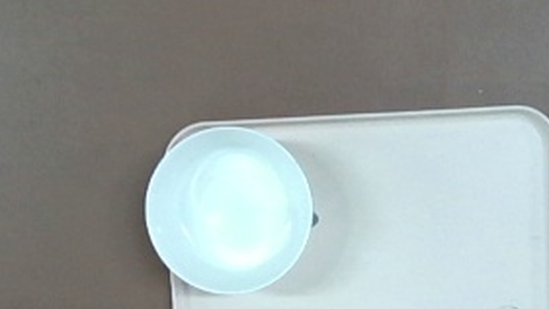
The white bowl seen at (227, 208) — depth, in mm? 577 millimetres.
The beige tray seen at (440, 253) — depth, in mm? 595 millimetres.
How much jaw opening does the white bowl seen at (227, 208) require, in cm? 12.0 centimetres.
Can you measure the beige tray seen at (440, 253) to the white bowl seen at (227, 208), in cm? 17.0 centimetres.
